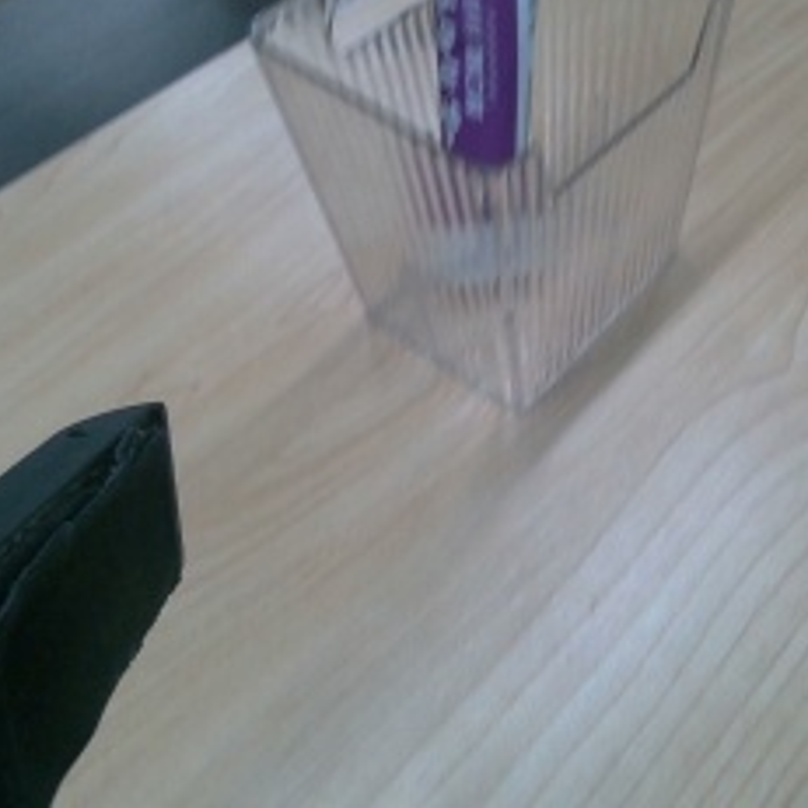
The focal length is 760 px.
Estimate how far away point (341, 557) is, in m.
0.238
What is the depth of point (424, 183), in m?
0.195
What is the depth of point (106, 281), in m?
0.327
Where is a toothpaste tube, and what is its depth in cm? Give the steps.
Pixel: (480, 68)
Edge pixels: (438, 66), (529, 66)
Apparent span = 529 - 438 = 91 px
Physical span ≈ 2.9 cm
Distance = focal length · physical span / apparent span = 760 · 2.9 / 91 = 24.2 cm
